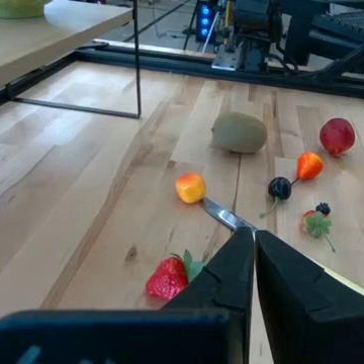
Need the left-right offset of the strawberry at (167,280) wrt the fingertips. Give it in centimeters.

Left by 5.2 cm

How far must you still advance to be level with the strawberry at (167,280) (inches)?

4.1 in

